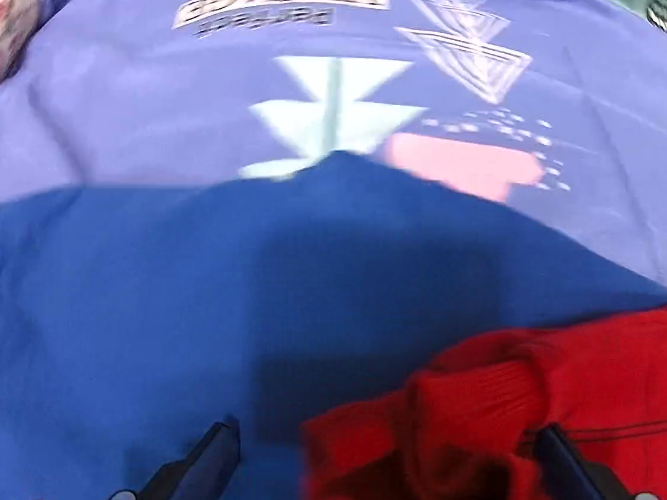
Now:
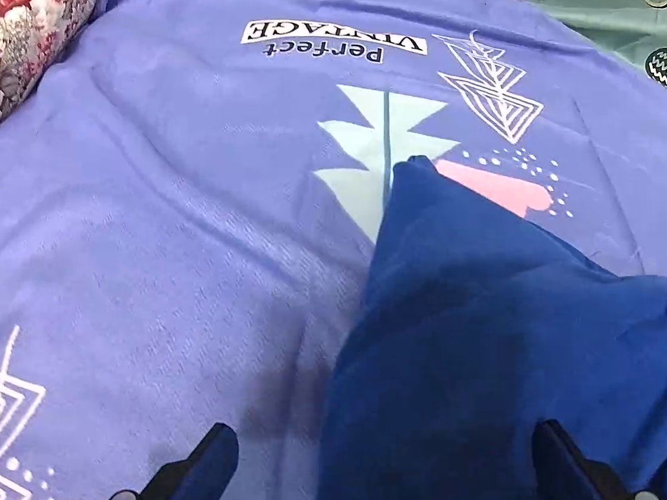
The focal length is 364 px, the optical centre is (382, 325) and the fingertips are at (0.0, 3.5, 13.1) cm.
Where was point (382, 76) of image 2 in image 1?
[332, 40]
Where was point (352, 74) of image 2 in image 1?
[297, 43]
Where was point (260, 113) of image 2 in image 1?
[189, 104]
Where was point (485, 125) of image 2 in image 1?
[459, 84]
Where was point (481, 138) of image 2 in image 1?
[453, 101]
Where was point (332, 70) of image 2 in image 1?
[273, 41]
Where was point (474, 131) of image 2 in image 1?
[445, 93]
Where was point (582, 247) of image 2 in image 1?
[573, 229]
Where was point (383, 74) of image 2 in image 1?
[333, 38]
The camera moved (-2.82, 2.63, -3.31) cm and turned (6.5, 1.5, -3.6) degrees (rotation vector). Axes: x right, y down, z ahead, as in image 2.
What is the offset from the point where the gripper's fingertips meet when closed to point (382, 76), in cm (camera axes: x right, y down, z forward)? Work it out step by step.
Match in image 1: (332, 40)
Lens distortion: too large to triangulate
Depth by eye ~ 24.6 cm
Right of the camera ~ 0.0 cm
Down from the camera ~ -20.2 cm
From the fingertips = (right, down, depth) - fingertips = (0.0, -20.2, 24.6) - (0.0, 3.5, 13.1) = (0.0, -23.7, 11.5) cm
Would the fingertips close on that exact spot? no
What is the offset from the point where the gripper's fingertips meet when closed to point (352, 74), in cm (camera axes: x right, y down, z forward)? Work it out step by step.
Match in image 1: (297, 43)
Lens distortion: too large to triangulate
Depth by eye ~ 24.1 cm
Right of the camera ~ -2.3 cm
Down from the camera ~ -20.1 cm
From the fingertips = (right, down, depth) - fingertips = (-2.3, -20.1, 24.1) - (0.0, 3.5, 13.1) = (-2.3, -23.6, 11.0) cm
Would the fingertips close on that exact spot? no
